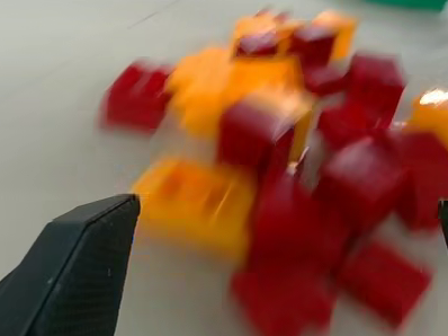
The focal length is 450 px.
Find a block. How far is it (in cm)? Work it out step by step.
Position in the image: (376, 275)
Edges: (351, 255), (416, 304)
Size in the image = √((416 − 351)² + (304 − 255)²) = 81 px
Physical size ≈ 3.1 cm
Depth = focal length × physical size ÷ size in the image = 450 × 3.1 ÷ 81 = 17.2 cm
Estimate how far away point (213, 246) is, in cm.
18.4
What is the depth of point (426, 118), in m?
0.256
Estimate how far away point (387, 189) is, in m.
0.191
